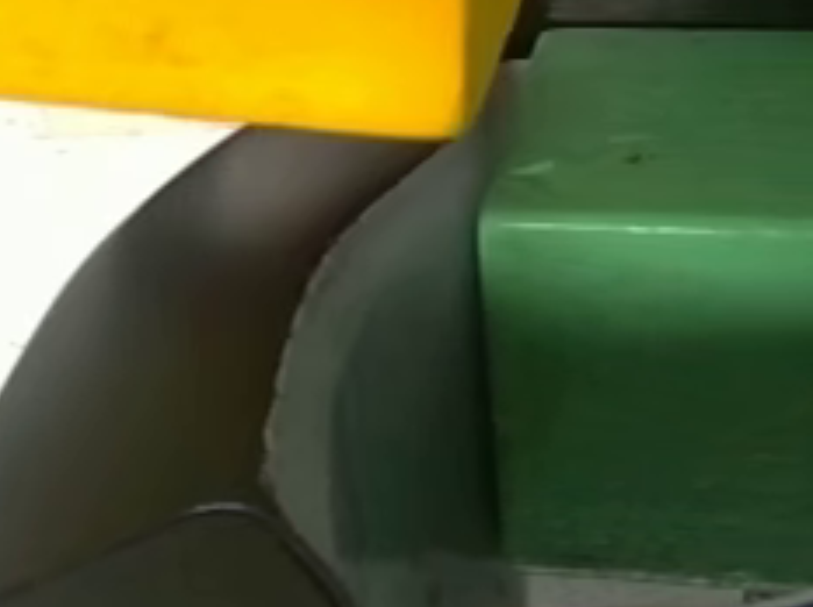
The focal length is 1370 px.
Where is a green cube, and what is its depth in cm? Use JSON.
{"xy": [734, 218], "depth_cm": 10.4}
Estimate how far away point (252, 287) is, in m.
0.092
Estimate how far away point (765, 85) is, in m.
0.124
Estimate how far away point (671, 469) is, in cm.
11.4
